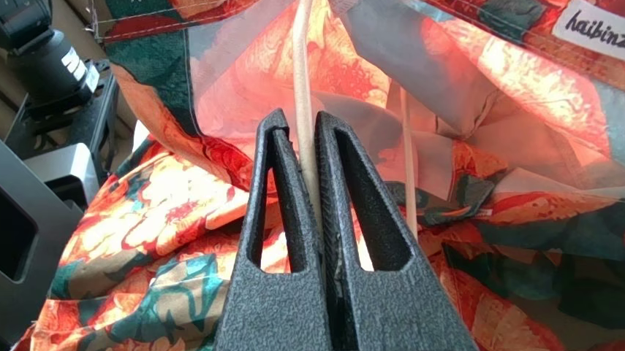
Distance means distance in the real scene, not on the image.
Between the spot at (213,193) and the spot at (11,346), the distance is 18.9 cm.
Along the camera's viewing axis, the spot at (11,346) is 34.3 cm out.
From where the picture was taken, the spot at (185,292) is about 30.5 cm away.
The estimated depth of the spot at (213,193) from the camera is 37.0 cm.
The camera is separated from the spot at (77,253) by 39.4 cm.
The real-world distance between the spot at (185,292) and the spot at (598,327) is approximately 22.5 cm.
Looking through the camera, the spot at (598,327) is about 22.7 cm away.
